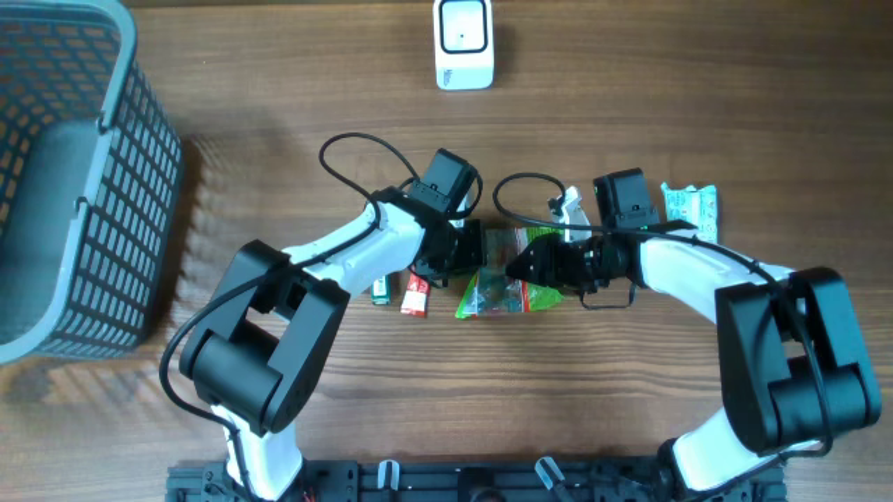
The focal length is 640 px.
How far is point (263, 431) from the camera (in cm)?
49.7
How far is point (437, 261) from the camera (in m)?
0.793
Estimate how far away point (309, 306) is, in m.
0.471
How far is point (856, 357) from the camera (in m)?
0.462
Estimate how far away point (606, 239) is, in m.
0.789
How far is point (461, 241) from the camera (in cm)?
80.8
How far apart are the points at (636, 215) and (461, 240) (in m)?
0.216
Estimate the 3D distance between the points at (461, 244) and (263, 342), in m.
0.361
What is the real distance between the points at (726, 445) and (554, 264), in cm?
30.2
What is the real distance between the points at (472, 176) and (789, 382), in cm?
40.8
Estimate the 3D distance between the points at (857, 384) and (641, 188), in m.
0.338
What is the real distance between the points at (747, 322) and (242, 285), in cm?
37.6
